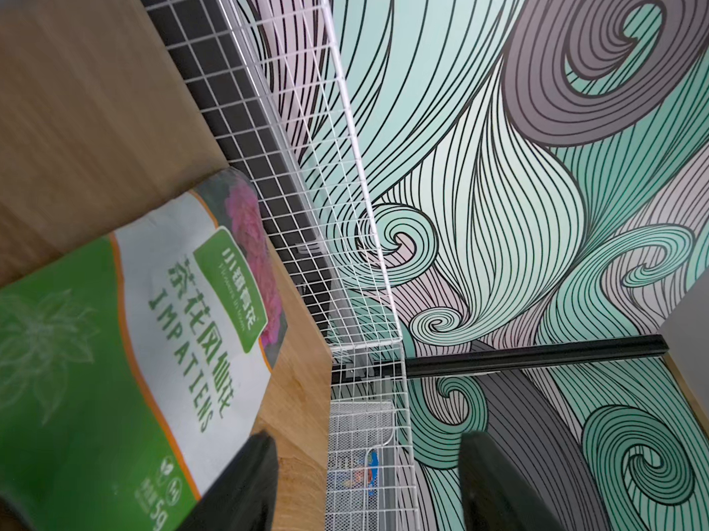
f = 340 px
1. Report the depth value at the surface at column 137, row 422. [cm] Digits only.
10.1
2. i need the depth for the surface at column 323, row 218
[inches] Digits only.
17.0
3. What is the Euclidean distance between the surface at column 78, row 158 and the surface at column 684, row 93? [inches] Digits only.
18.1
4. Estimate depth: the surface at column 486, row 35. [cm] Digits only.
27.5
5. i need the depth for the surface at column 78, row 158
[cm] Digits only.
9.8
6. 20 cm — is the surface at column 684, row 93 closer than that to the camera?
No
